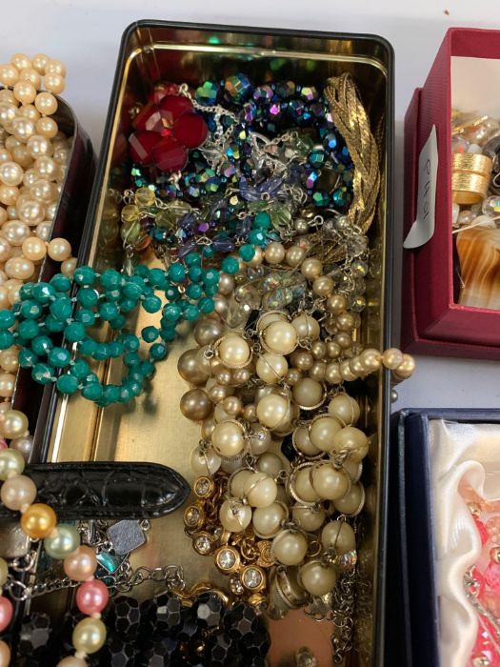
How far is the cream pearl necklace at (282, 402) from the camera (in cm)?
20.4
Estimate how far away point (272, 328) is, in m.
0.226
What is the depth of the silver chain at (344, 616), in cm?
19.3
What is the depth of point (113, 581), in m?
0.203
